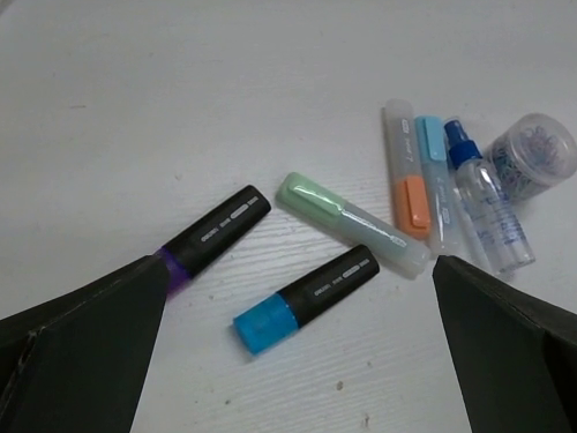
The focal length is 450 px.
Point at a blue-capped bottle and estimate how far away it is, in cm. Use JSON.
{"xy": [504, 244], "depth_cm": 33.3}
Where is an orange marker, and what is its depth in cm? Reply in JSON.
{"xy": [410, 192], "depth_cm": 33.5}
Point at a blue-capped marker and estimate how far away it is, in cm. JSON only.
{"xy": [292, 307], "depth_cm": 27.7}
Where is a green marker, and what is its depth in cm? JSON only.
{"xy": [299, 192], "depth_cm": 30.9}
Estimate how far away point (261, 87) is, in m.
0.350
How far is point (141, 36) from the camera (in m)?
0.336
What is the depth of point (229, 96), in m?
0.339
